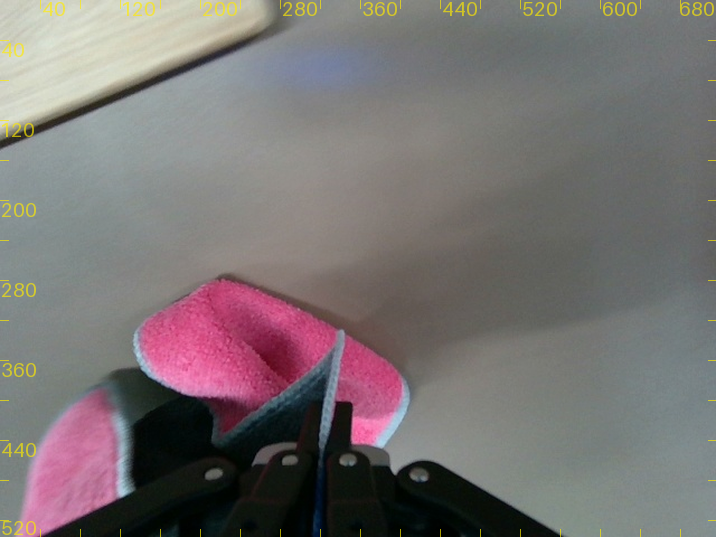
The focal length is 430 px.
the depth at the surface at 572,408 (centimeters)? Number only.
22.9

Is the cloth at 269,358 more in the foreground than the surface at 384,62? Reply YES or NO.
NO

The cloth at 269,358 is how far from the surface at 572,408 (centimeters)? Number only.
16.2

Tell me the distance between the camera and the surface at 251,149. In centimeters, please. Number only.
16.2

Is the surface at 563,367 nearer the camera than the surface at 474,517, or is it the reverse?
surface at 474,517

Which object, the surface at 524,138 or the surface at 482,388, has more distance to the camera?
surface at 482,388

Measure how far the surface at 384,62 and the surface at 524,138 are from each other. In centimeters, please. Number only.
6.0

